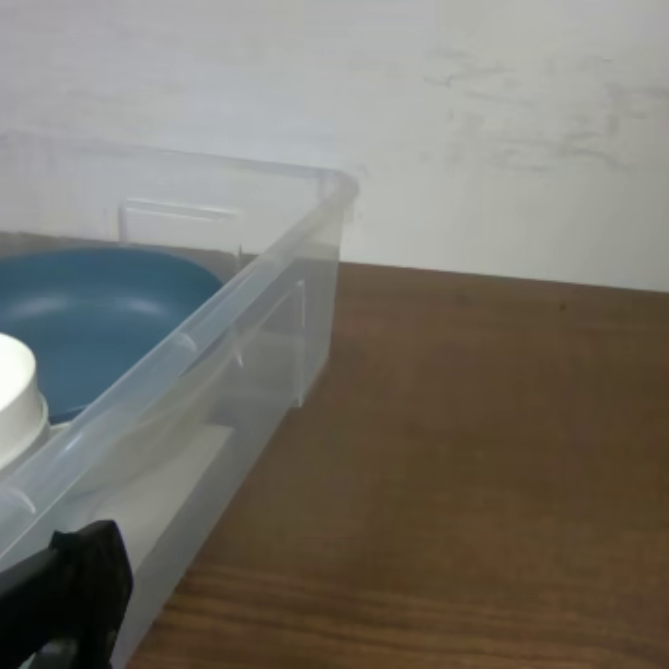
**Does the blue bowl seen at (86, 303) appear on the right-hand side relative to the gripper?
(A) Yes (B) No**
(B)

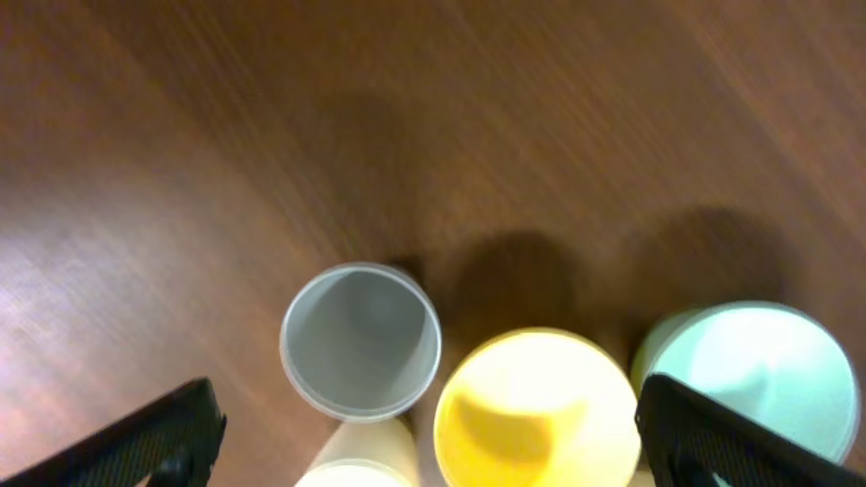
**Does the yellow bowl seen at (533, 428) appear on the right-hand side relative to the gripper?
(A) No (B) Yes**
(B)

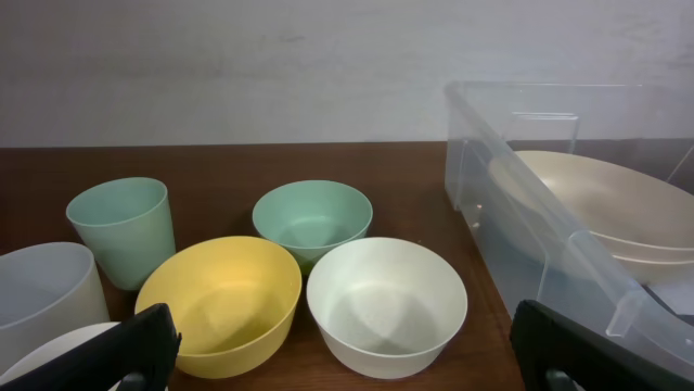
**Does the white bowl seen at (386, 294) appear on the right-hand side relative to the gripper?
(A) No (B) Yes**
(B)

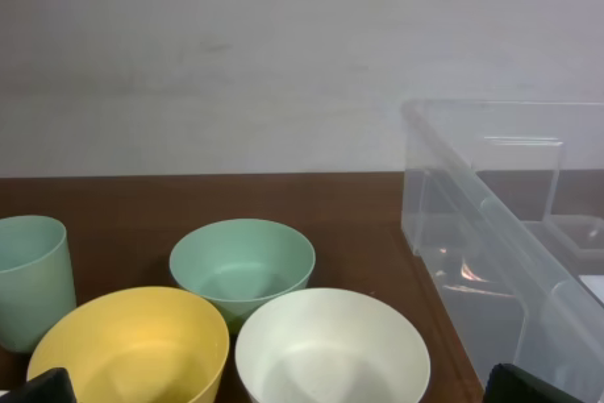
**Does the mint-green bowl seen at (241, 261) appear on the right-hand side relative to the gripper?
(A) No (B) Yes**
(A)

